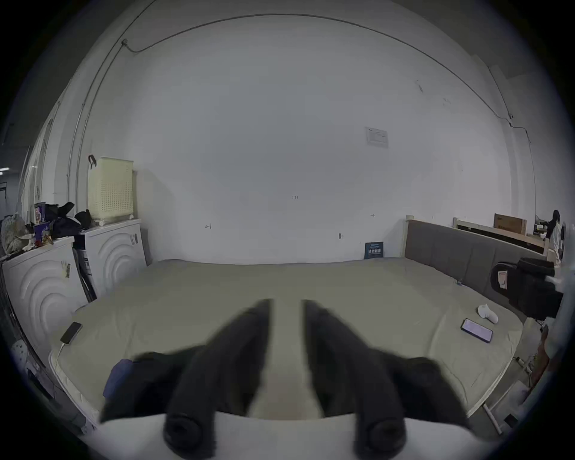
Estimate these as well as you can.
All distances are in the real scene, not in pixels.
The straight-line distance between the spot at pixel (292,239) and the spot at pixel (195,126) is 1164 millimeters.
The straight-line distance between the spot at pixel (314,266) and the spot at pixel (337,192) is 549 millimeters.
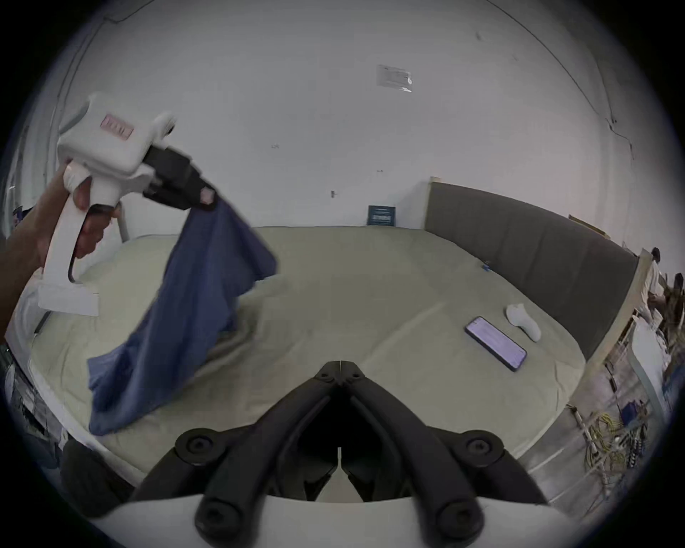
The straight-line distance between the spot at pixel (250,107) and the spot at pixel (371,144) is 738 millimeters.
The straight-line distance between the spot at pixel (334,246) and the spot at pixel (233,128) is 921 millimeters.
